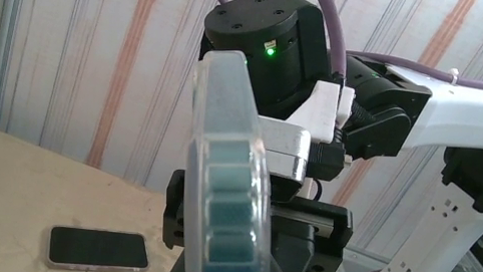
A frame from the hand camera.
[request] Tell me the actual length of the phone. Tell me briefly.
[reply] Based on the photo, the length of the phone is estimated at 5.7 inches.
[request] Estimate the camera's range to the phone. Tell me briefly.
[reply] Along the camera's viewing axis, the phone is 22.4 inches out.
